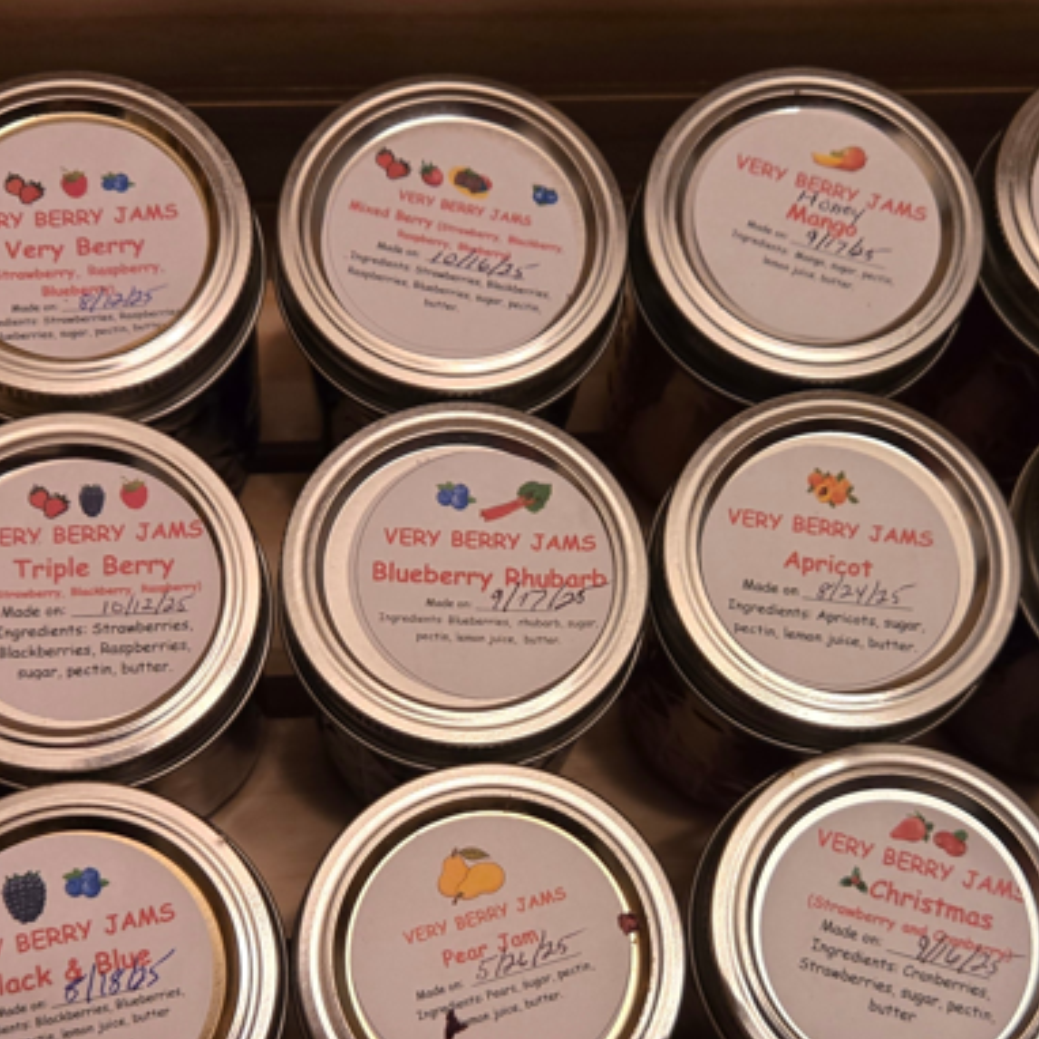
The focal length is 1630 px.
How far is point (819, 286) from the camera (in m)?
0.340
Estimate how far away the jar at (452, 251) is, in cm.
37.0
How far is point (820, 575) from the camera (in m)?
0.325
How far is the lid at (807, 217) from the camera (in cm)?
33.8
